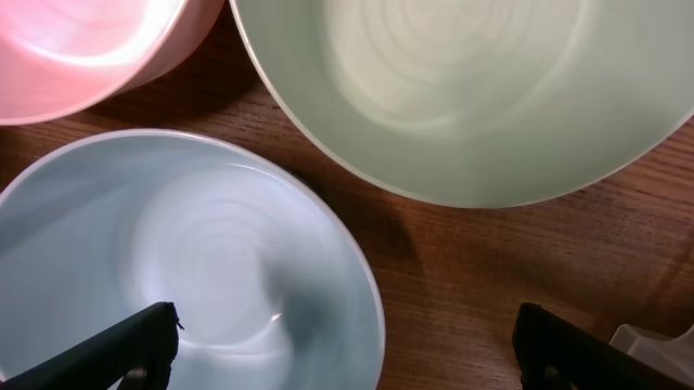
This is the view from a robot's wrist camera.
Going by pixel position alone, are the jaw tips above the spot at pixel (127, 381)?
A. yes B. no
A.

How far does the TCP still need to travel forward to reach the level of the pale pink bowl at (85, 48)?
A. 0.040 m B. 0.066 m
B.

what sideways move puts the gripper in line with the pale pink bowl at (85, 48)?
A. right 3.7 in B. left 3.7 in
B.

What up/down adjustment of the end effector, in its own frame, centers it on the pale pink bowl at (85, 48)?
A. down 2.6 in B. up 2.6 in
B.

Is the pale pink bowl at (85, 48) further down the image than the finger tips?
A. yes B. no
B.

